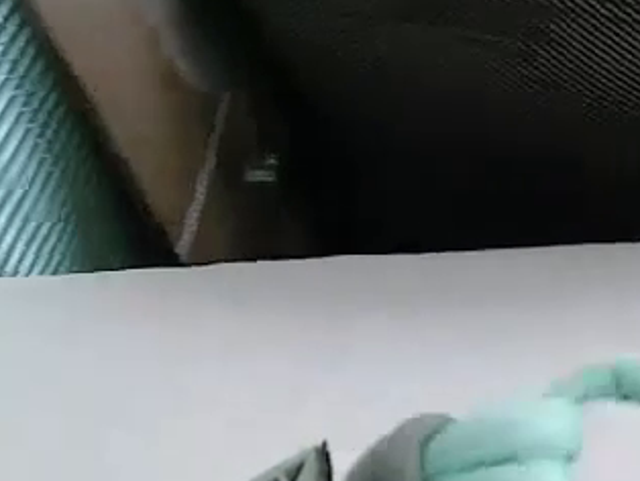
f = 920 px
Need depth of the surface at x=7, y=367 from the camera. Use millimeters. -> 444 millimeters.
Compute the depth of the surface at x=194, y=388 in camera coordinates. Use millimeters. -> That's 413 millimeters.
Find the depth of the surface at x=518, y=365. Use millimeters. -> The camera is 393 millimeters from the surface at x=518, y=365.
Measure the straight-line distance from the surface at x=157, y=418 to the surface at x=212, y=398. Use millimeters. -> Around 25 millimeters, point to point.
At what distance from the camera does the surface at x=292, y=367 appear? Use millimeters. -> Estimated at 413 millimeters.
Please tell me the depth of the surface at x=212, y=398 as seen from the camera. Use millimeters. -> Somewhere near 407 millimeters.
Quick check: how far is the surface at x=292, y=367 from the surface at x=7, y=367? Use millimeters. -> ~137 millimeters
